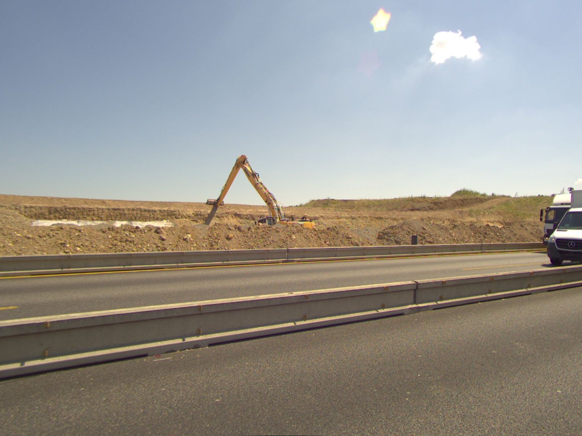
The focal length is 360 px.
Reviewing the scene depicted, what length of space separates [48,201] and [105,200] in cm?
487

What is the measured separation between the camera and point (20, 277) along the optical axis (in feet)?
27.2

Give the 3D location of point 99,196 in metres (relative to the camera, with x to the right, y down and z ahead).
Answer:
(-19.77, -2.12, 36.76)

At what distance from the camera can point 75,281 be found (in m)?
7.90

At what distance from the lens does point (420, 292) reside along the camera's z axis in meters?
6.29

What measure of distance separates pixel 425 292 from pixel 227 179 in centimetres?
3472

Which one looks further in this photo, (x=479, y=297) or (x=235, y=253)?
(x=235, y=253)

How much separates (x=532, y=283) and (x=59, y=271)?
11.6 metres

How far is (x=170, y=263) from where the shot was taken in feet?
35.8

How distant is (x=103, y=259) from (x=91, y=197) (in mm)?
30402

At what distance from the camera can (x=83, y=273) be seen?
9312 millimetres

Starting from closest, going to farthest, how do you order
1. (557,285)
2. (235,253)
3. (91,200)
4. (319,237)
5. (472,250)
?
(557,285) → (235,253) → (472,250) → (319,237) → (91,200)

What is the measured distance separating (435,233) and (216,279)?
21.1m

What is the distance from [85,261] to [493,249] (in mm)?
18675

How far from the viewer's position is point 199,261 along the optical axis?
1135 cm

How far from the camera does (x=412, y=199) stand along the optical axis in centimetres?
7676

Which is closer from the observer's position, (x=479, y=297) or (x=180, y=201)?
(x=479, y=297)

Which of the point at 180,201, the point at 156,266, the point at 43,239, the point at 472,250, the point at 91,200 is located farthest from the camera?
the point at 180,201

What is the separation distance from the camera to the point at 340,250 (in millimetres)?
14417

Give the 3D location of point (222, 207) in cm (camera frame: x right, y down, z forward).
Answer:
(-809, -124, 4239)

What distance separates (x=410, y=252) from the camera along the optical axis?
53.6 feet

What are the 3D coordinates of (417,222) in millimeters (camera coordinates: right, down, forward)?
(9268, 357, 26365)

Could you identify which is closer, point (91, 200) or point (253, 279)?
point (253, 279)
